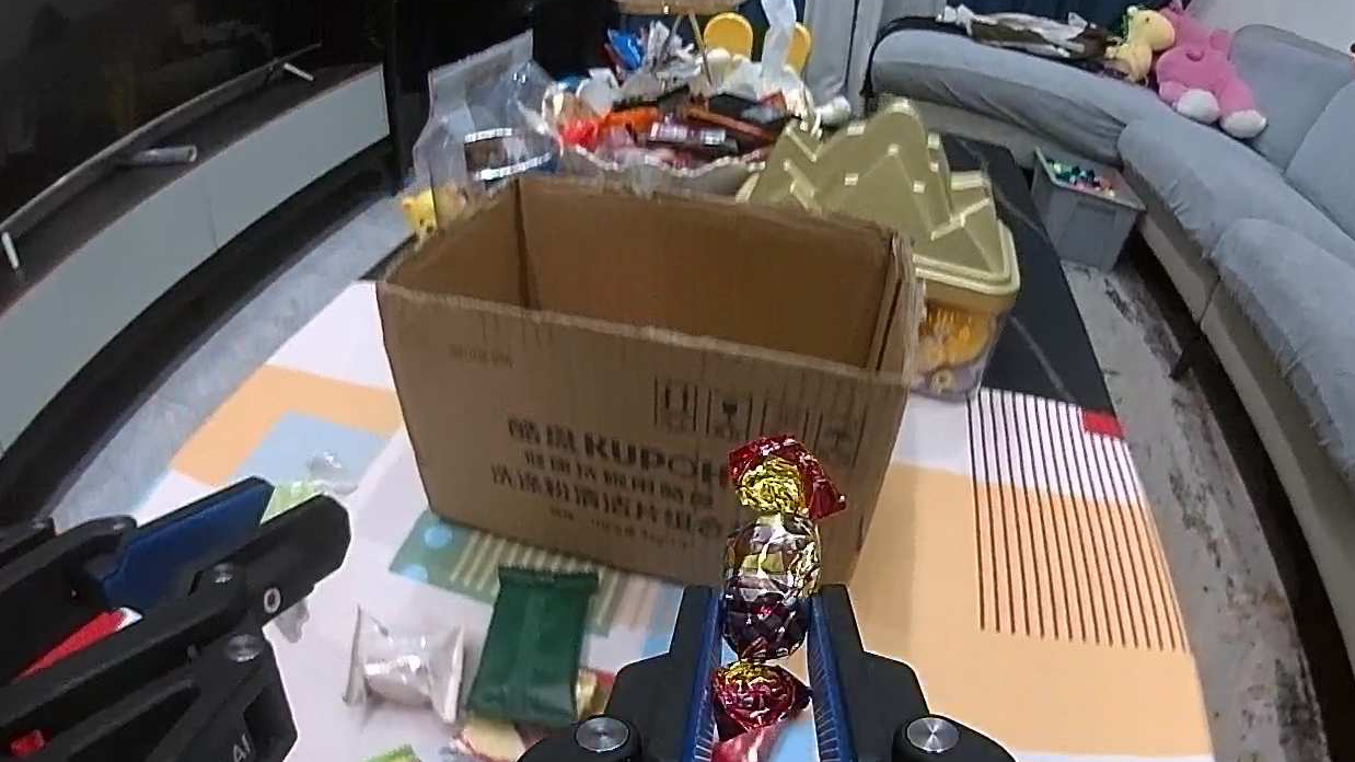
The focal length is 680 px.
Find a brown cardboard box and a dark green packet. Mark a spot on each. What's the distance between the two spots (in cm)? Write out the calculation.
Brown cardboard box: at (586, 344), depth ≈ 25.3 cm
Dark green packet: at (531, 655), depth ≈ 29.1 cm
Difference in the image plane ≈ 14.5 cm
Depth difference = 29.1 − 25.3 = 3.8 cm
Total distance = √(difference in the image plane² + depth difference²) = √(14.5² + 3.8²) = 15.0 cm
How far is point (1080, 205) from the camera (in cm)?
152.5
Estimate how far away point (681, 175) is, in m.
0.508
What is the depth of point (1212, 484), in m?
1.039
